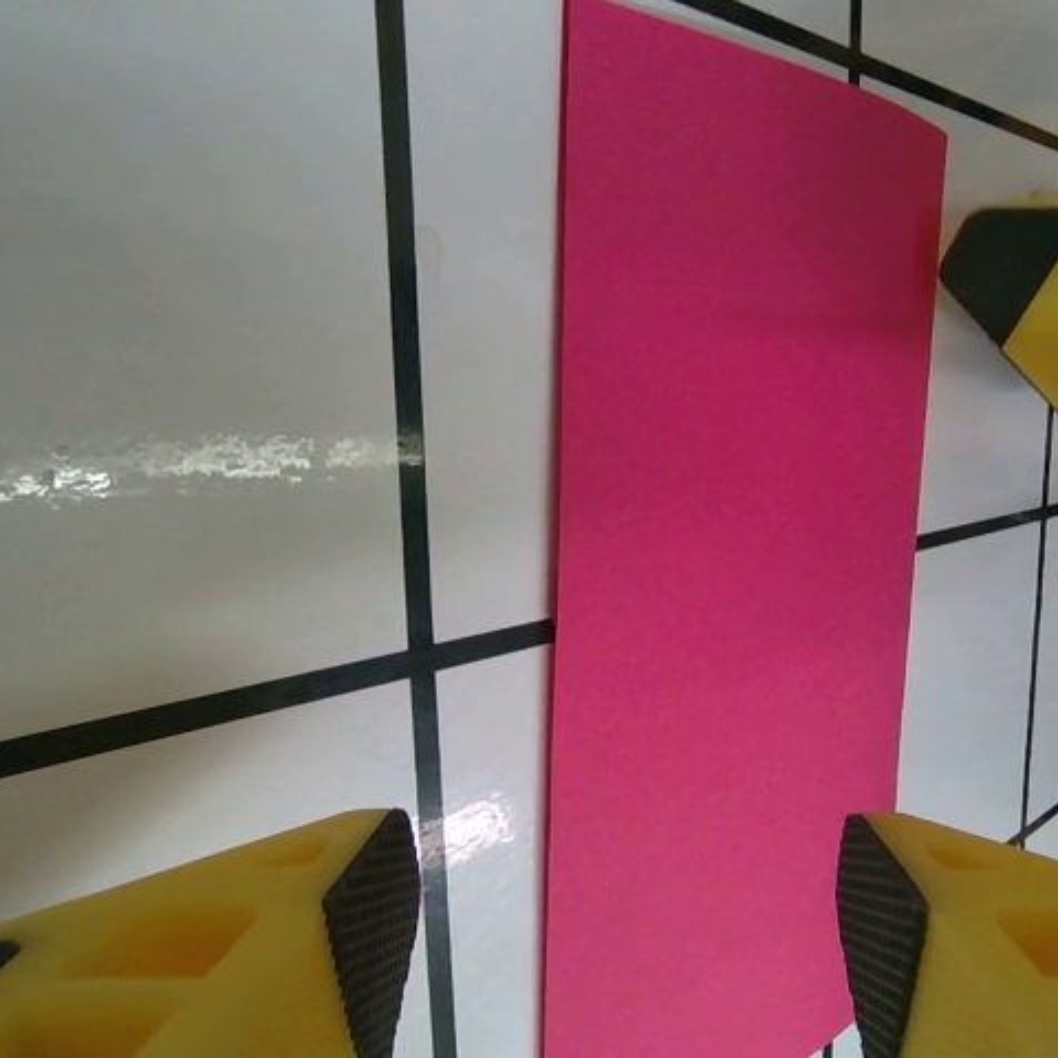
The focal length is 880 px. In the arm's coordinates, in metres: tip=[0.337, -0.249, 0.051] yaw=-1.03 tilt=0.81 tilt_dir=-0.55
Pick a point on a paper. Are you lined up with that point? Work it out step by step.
Paper: at (741, 552)
Spot straight below the gripper: (429, 749)
Gap right in the image ≈ 0.066 m
Gap up in the image ≈ 0.022 m
Image right, in the arm's axes = (cos(yaw), sin(yaw)) = (cos(-1.03), sin(-1.03)) = (0.515, -0.857)
Image up, in the arm's axes = (-sin(yaw), cos(yaw)) = (0.857, 0.515)
Move = gap right × image right + gap up × image up = 0.066 × (0.515, -0.857) + 0.022 × (0.857, 0.515) = (0.053, -0.045) m
Goal = tip + move = (0.337, -0.249) + (0.053, -0.045) = (0.390, -0.294) m
Distance to move = √(0.053² + (-0.045)²) = 0.070 m
Lined up (within 0.02 m)? 0.070 ≥ 0.02, so no
